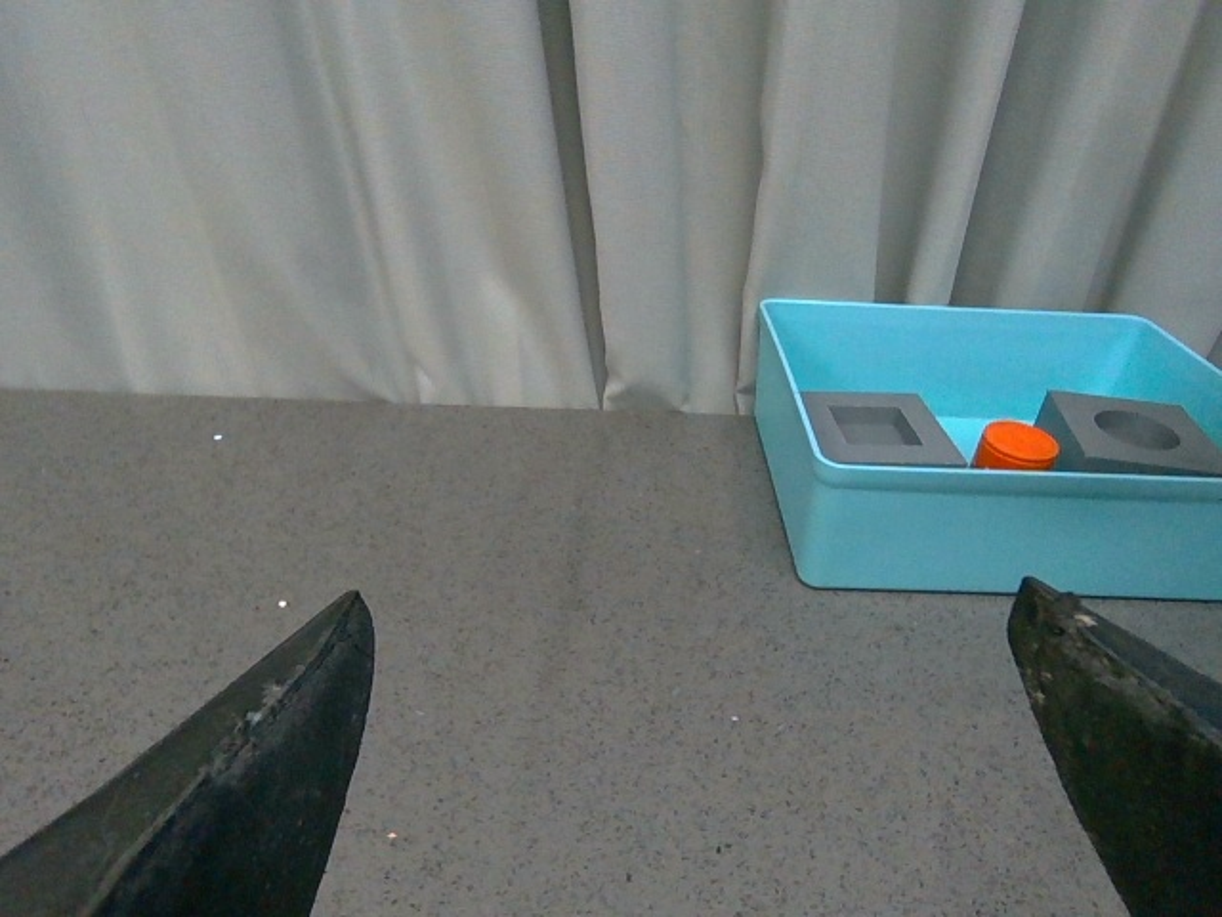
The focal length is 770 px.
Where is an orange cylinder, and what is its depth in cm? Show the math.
Pixel: (1012, 444)
Endpoints: (978, 445), (1056, 445)
Size in pixels = 1056 - 978 = 78 px
Real size: about 4.9 cm
Depth = focal length * real size / size in pixels = 770 * 4.9 / 78 = 48.4 cm
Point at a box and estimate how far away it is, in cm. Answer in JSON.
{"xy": [867, 526], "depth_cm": 45.4}
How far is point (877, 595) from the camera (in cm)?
48.9
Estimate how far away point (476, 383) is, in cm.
67.0
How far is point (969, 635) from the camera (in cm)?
46.2
